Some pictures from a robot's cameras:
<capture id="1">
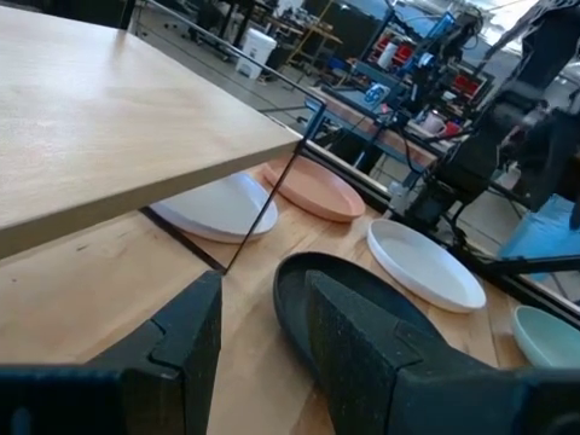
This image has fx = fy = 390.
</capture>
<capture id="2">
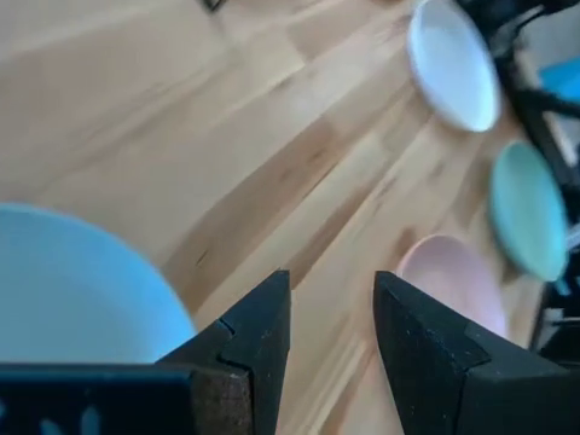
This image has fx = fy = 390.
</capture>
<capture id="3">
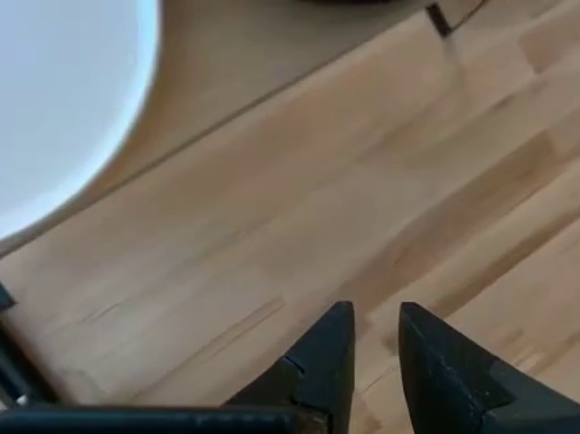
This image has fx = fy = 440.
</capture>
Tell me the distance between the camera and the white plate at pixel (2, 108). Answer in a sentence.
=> From the lens, the white plate at pixel (2, 108) is about 17.1 cm away.
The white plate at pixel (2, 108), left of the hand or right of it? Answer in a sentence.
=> Horizontally, the white plate at pixel (2, 108) is offset from the gripper to the left.
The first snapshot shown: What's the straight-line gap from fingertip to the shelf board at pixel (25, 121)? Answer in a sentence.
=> The gap between the jaw tips and the shelf board at pixel (25, 121) is about 11.1 cm.
